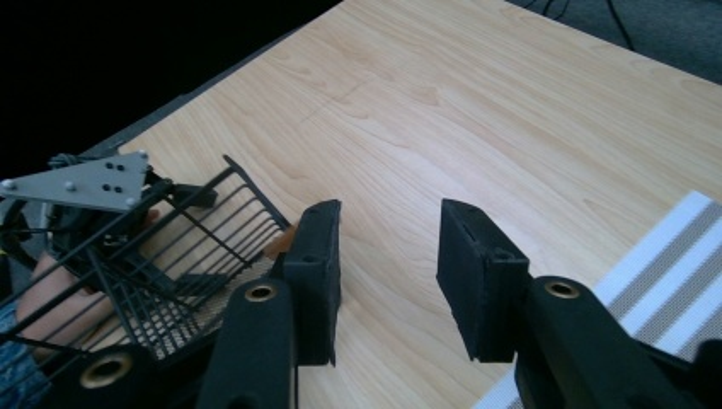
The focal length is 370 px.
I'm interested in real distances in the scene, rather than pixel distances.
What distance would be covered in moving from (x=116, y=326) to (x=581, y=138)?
1.498 feet

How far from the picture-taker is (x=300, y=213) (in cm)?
36.0

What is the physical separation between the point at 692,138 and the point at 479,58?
0.701 feet

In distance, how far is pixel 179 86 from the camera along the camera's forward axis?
127.7 cm

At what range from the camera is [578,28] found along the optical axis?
1325 mm

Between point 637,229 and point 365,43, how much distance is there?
36.2cm

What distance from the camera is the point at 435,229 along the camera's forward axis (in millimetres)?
324

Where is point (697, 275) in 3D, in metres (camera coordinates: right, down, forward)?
(0.243, 0.051, 0.265)

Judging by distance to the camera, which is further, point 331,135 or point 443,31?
point 443,31

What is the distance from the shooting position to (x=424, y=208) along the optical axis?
1.104 feet

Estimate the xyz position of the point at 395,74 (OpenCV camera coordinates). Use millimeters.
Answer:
(42, -153, 435)

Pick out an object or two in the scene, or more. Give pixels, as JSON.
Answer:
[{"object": "basket", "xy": [172, 256]}]

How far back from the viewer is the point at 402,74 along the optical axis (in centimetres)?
43.3

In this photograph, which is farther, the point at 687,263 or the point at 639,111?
the point at 639,111

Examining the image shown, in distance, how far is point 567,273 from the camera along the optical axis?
11.17 inches

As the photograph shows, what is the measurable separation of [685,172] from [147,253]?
1.603ft

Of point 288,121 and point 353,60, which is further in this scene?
point 353,60

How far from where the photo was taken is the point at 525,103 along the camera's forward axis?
14.83 inches
